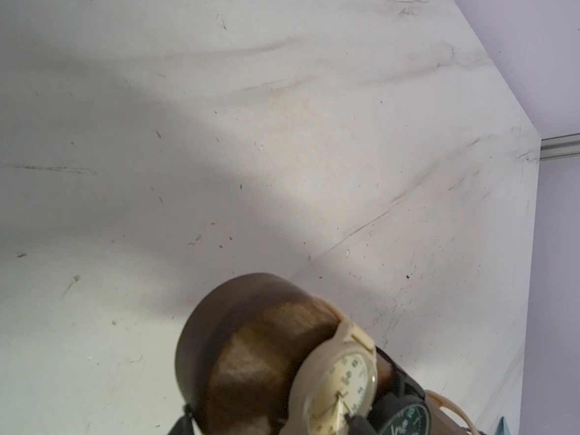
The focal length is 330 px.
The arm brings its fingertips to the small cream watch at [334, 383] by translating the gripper 0.6 inches to the right, 0.6 inches up and 0.1 inches forward.
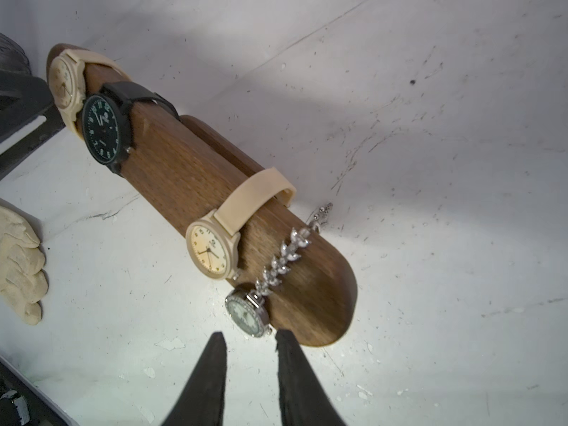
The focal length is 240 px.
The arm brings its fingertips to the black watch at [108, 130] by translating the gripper 3.4 inches to the left, 2.5 inches up and 3.3 inches forward.
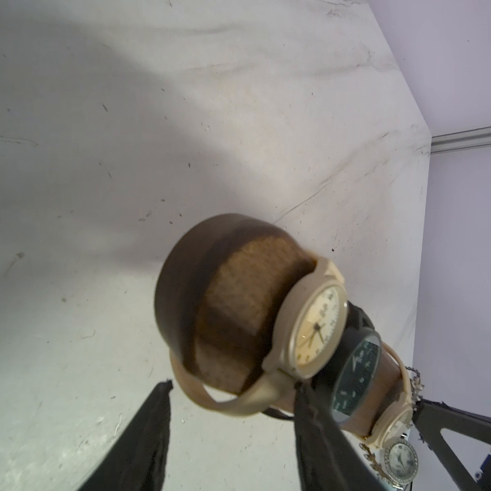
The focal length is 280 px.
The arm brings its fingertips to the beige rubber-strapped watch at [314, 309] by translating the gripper 0.9 inches to the right, 1.4 inches up and 0.0 inches forward.
